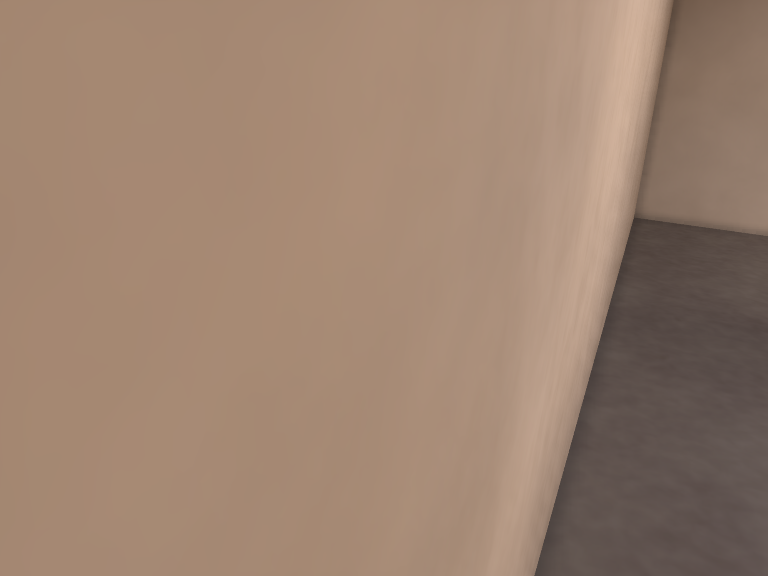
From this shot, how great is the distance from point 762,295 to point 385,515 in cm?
226.8

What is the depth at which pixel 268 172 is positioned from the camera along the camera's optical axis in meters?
0.118

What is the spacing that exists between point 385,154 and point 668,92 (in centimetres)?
298.2

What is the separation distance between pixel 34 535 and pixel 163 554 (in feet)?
0.098

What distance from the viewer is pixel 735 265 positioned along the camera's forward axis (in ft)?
8.027

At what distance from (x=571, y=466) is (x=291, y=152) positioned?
48.56 inches

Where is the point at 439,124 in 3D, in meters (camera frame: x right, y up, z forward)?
(0.016, 0.047, 0.202)

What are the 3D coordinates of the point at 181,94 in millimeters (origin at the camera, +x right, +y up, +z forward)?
(-27, 26, 94)

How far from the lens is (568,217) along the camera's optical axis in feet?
1.875

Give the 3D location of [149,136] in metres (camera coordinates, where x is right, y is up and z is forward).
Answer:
(-0.030, 0.019, 0.089)

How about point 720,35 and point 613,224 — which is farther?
point 720,35

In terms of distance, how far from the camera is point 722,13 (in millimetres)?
2670

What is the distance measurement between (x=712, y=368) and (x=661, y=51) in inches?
48.06

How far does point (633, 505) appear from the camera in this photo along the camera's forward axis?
116.2cm

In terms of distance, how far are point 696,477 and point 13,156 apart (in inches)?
53.52

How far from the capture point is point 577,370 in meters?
1.090

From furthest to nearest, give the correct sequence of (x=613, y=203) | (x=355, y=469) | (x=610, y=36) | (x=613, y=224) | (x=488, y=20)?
1. (x=613, y=224)
2. (x=613, y=203)
3. (x=610, y=36)
4. (x=488, y=20)
5. (x=355, y=469)

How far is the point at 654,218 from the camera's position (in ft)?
9.803

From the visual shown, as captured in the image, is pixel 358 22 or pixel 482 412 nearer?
pixel 358 22

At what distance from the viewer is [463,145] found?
9.09 inches

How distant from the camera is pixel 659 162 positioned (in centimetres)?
291.3

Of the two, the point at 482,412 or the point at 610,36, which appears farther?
the point at 610,36

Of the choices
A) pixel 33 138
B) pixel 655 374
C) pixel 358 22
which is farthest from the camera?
pixel 655 374
